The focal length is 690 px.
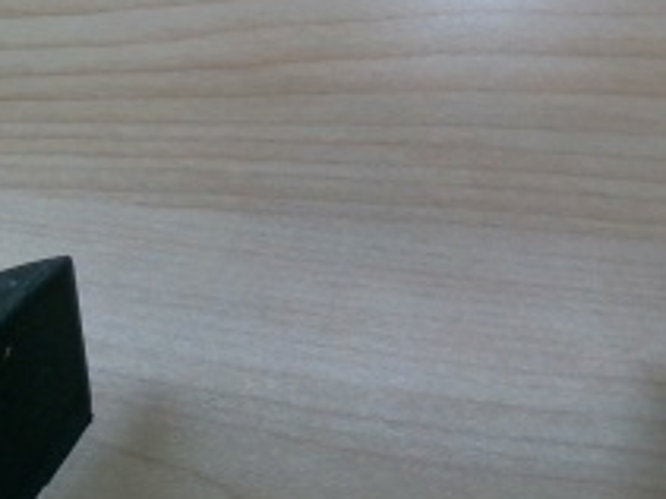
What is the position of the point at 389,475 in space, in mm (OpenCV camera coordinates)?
(8, 33, 100)

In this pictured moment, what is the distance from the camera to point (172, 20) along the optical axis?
143mm

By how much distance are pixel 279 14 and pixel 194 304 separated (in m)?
0.066

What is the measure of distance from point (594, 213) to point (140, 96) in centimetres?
8.8

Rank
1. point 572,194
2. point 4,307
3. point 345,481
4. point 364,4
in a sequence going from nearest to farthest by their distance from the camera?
point 4,307 < point 345,481 < point 572,194 < point 364,4

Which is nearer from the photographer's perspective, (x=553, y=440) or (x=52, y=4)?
(x=553, y=440)

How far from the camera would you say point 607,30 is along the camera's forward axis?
0.137 meters

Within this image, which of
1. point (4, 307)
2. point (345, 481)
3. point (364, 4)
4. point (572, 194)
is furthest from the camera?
point (364, 4)

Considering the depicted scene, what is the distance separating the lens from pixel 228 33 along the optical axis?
141mm

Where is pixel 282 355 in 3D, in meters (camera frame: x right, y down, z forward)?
(-0.008, 0.017, 0.109)

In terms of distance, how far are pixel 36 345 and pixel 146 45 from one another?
0.271 feet

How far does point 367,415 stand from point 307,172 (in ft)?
0.148

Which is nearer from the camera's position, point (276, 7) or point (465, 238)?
point (465, 238)

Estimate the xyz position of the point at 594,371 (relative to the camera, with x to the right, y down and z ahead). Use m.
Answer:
(0.041, 0.019, 0.105)

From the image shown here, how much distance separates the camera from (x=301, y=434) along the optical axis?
103mm

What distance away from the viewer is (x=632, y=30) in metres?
0.137

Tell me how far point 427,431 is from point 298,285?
31 millimetres

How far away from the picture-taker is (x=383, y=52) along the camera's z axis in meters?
0.137

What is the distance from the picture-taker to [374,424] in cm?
10.3

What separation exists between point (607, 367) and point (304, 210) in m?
0.056

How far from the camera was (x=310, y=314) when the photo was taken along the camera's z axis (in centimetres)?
11.2

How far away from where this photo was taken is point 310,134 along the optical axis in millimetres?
129

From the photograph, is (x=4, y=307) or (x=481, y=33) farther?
(x=481, y=33)
